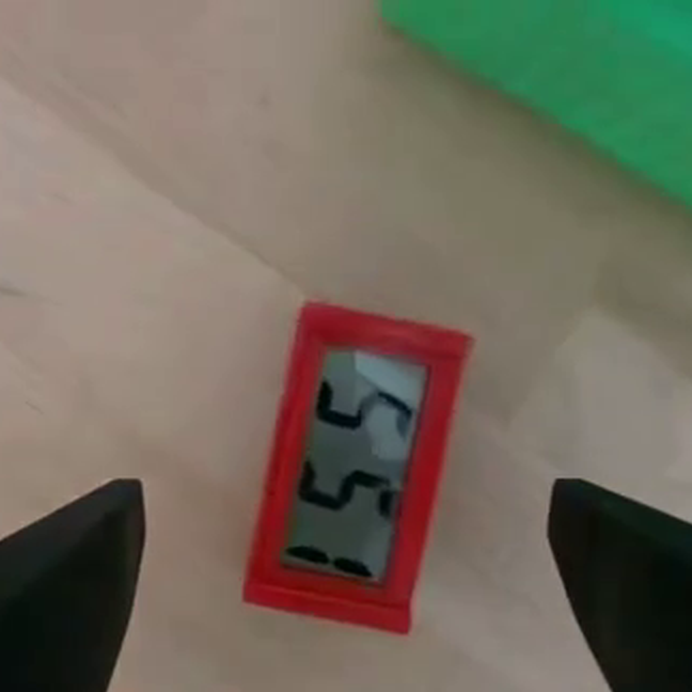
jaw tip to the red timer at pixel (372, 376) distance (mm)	40
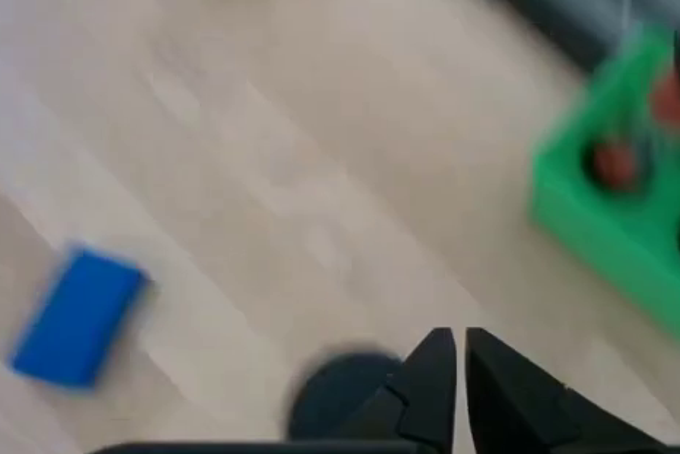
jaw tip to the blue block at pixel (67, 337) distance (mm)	207
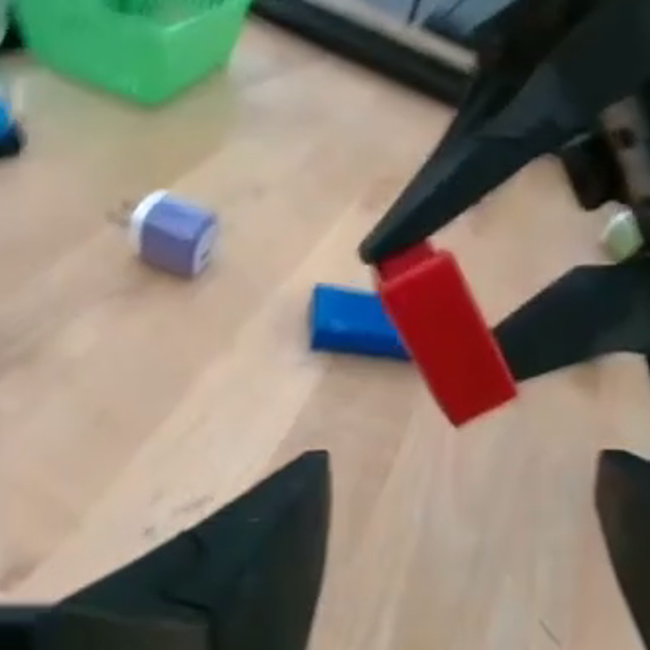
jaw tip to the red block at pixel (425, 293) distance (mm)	34
